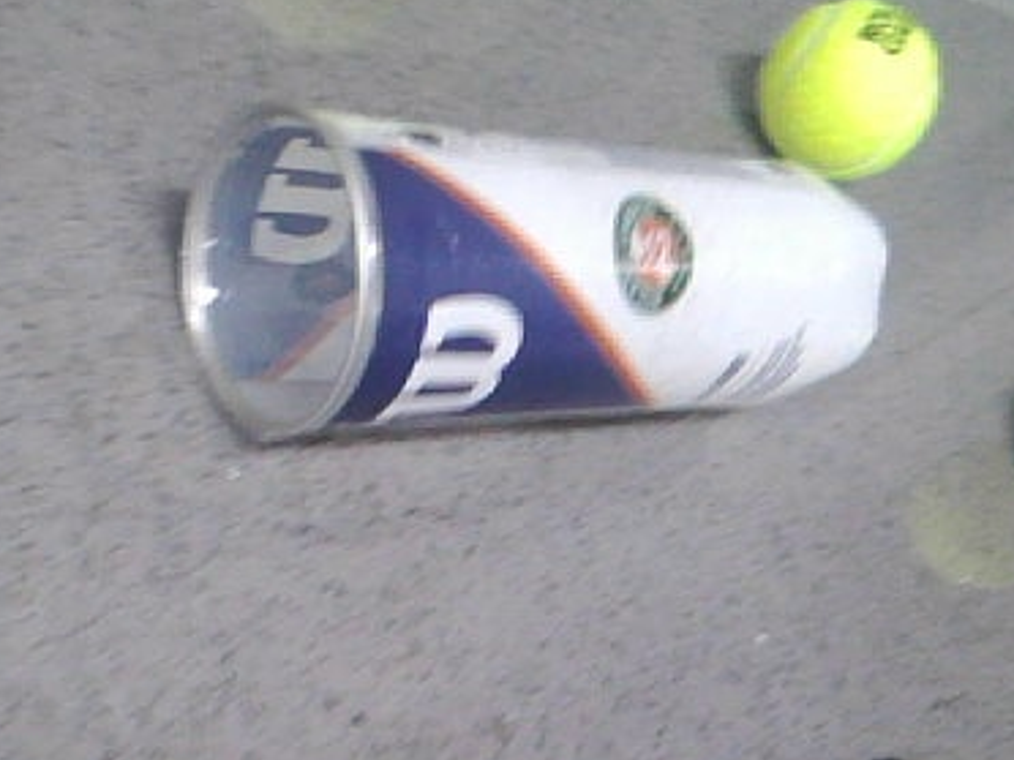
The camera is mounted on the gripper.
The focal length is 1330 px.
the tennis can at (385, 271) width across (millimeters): 67
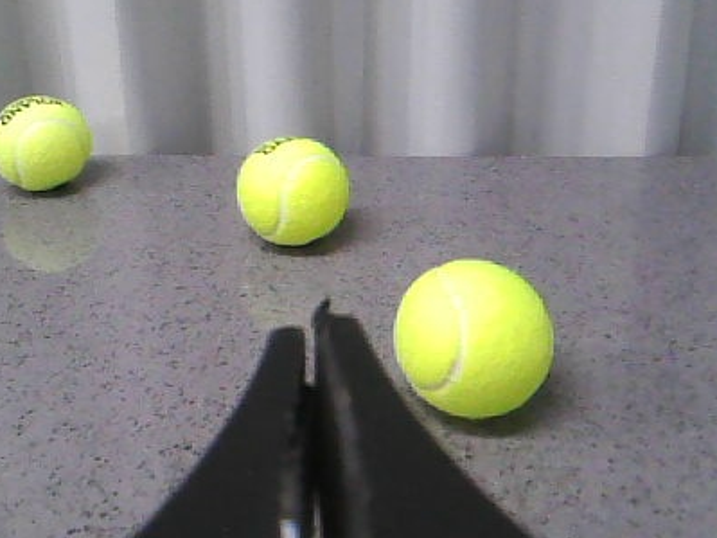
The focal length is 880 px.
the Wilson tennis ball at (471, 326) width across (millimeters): 66
